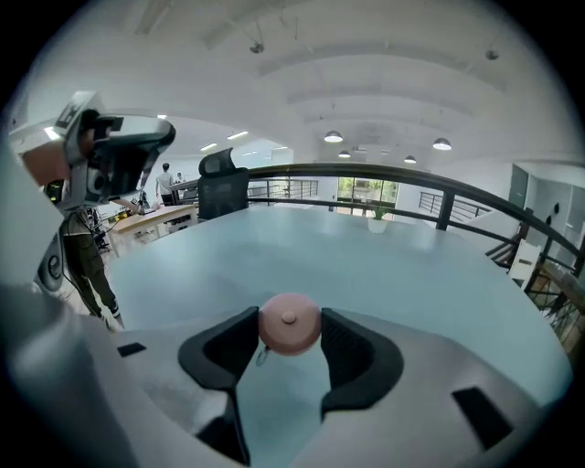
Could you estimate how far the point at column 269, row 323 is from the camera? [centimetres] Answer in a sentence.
It's roughly 9.4cm from the lens.
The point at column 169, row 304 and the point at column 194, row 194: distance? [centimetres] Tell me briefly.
Estimated: 271.5cm.
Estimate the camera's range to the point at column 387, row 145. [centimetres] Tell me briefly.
Approximately 465.7cm.
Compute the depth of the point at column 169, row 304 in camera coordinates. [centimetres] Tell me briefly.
Roughly 15.9cm.
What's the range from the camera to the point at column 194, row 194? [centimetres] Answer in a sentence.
It's 215.5cm away.
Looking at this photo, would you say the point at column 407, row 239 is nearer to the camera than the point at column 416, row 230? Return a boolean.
True
